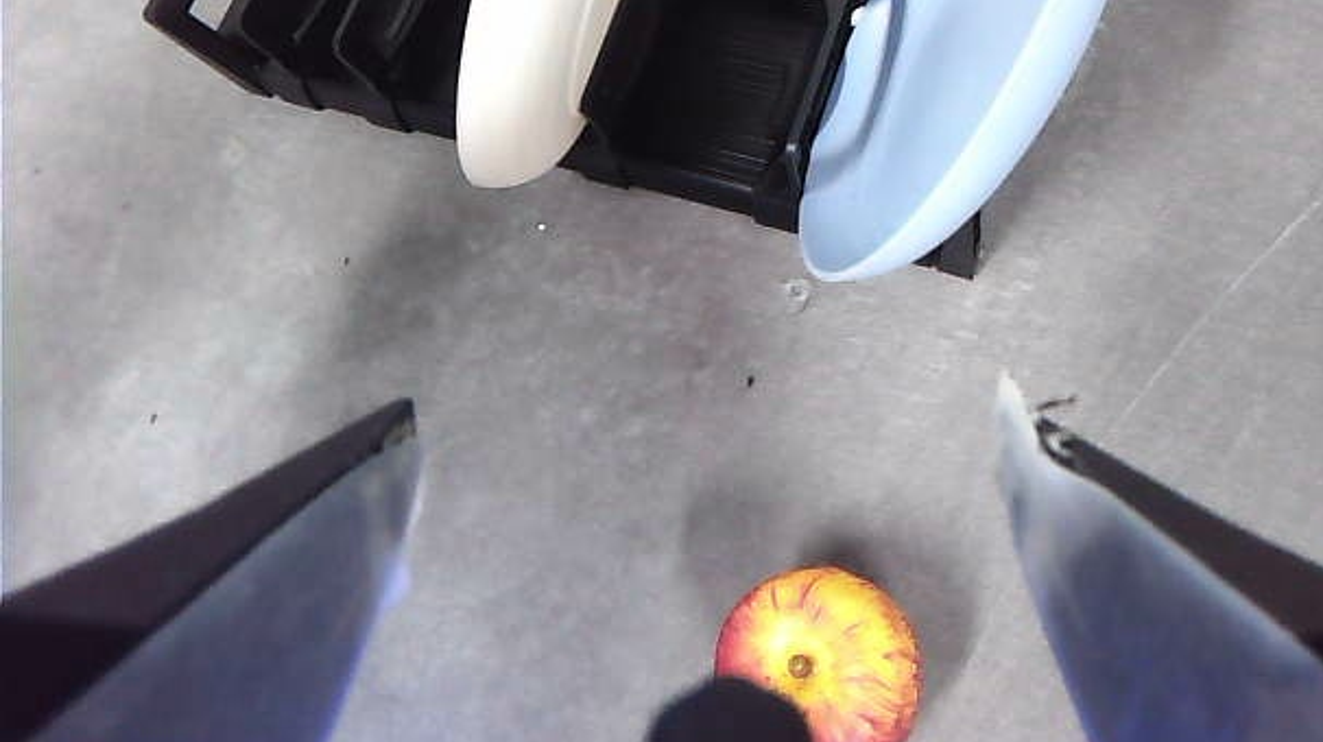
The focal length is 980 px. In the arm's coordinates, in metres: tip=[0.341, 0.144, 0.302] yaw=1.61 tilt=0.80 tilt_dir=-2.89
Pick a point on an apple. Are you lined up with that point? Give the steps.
Apple: at (817, 633)
Where the gripper would land if lowered vertically: (851, 572)
Gap right in the image ≈ -0.012 m
Gap up in the image ≈ -0.020 m
Image right, in the arm's axes = (cos(yaw), sin(yaw)) = (cos(1.61), sin(1.61)) = (-0.039, 0.999)
Image up, in the arm's axes = (-sin(yaw), cos(yaw)) = (-0.999, -0.039)
Move = gap right × image right + gap up × image up = -0.012 × (-0.039, 0.999) + (-0.020) × (-0.999, -0.039) = (0.020, -0.011) m
Goal = tip + move = (0.341, 0.144) + (0.020, -0.011) = (0.361, 0.133) m
Length of the move = √(0.020² + (-0.011)²) = 0.023 m
Lined up (within 0.02 m)? 0.023 ≥ 0.02, so no
